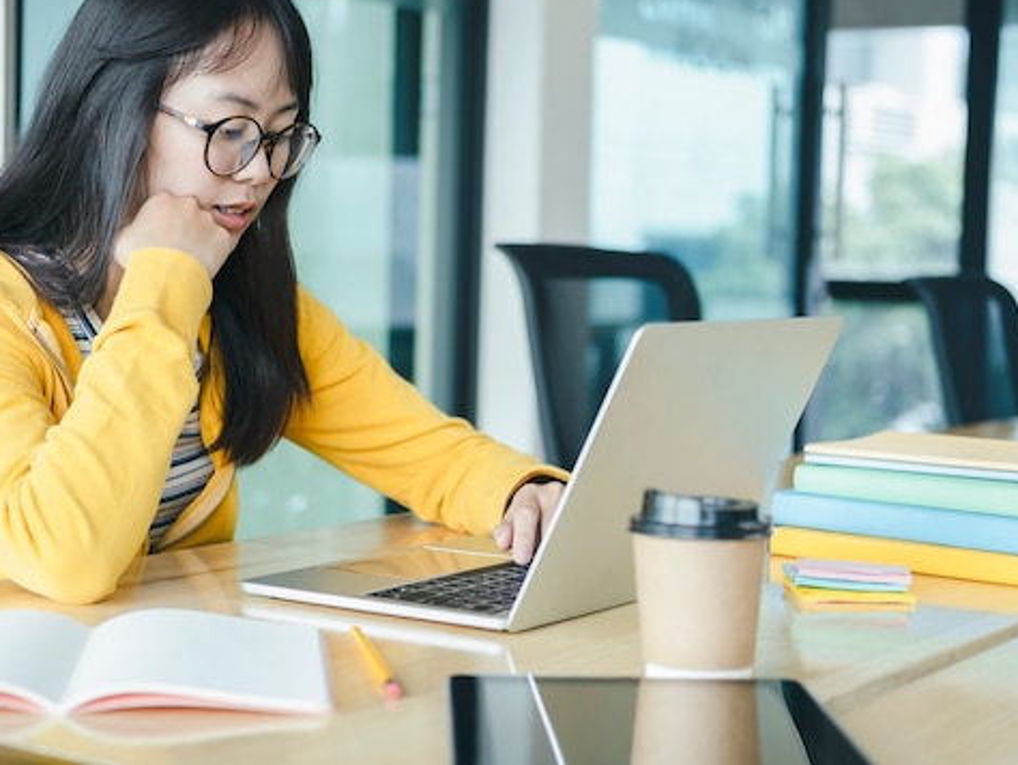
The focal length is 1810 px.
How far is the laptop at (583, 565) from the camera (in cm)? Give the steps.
Edge pixels: (245, 591), (842, 320)
Physical span ≈ 42.7 cm
Span in the image = √((842 - 245)² + (591 - 320)²) = 656 px
Depth = focal length × physical span / span in the image = 1810 × 42.7 / 656 = 117.8 cm
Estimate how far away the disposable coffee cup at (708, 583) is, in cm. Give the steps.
Edge pixels: (698, 494), (698, 677)
Physical span ≈ 9.5 cm
Span in the image = 677 - 494 = 183 px
Depth = focal length × physical span / span in the image = 1810 × 9.5 / 183 = 94.0 cm
